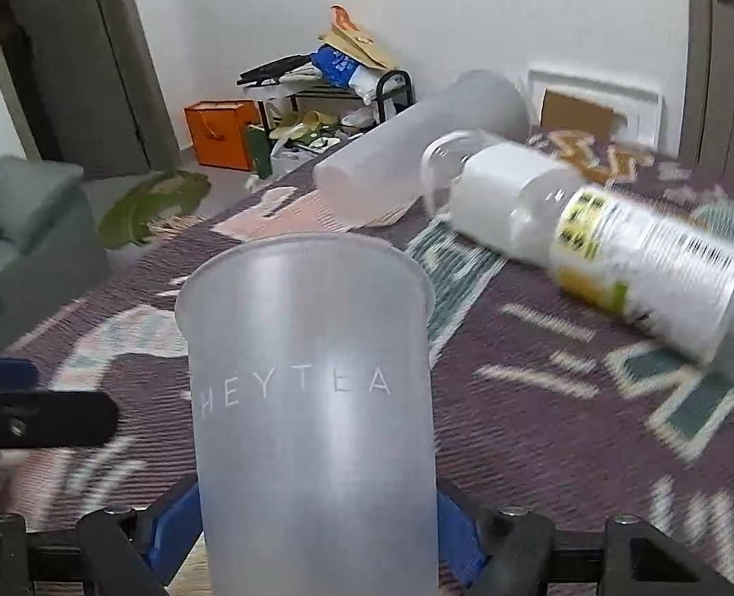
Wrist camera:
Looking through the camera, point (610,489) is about 19.0 cm away.
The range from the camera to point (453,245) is 34.0 cm.
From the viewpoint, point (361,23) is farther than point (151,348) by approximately 152.1 cm.
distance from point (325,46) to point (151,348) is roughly 181.1 cm
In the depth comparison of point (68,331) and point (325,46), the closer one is point (68,331).
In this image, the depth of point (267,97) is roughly 196.0 cm.
